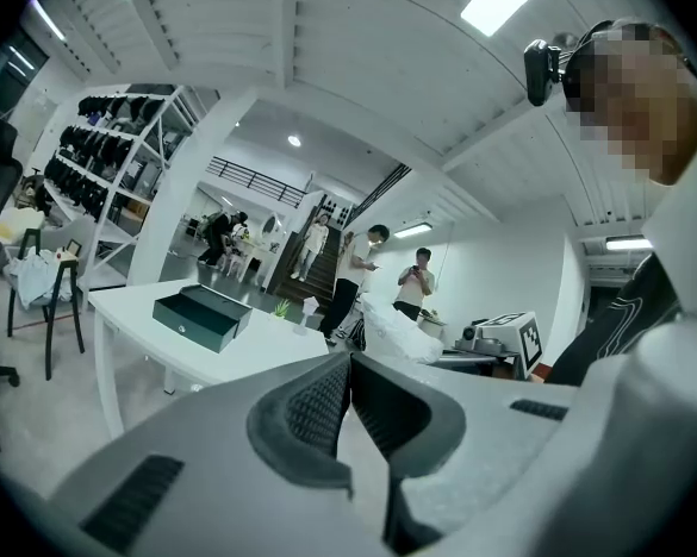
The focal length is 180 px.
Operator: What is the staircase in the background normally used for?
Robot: Walking between floors
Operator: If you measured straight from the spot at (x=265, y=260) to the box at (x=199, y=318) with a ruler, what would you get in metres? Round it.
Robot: 3.1
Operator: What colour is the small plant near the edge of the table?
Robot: Green
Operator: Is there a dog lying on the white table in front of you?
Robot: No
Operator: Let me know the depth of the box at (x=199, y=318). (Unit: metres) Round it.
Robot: 0.5
